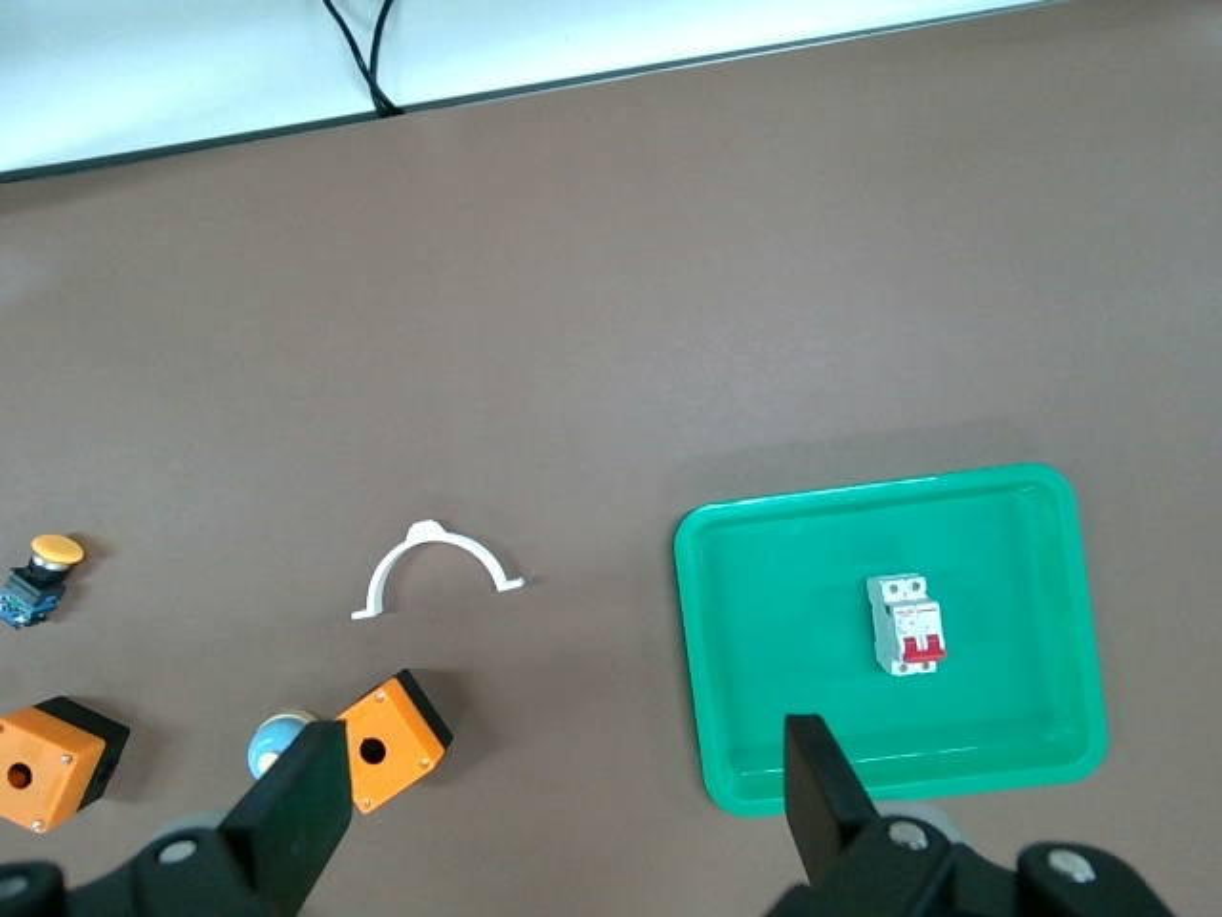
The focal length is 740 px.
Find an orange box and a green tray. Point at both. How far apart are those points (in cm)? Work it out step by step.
Orange box: pixel (392, 738), depth ≈ 58.9 cm
Green tray: pixel (764, 575), depth ≈ 63.9 cm
Gap in the image plane ≈ 33.1 cm
Depth gap = 63.9 − 58.9 = 5.0 cm
Straight-line distance = √(gap in the image plane² + depth gap²) = √(33.1² + 5.0²) = 33.5 cm
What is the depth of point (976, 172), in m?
0.635
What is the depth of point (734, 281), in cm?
64.4
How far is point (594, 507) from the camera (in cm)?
64.8
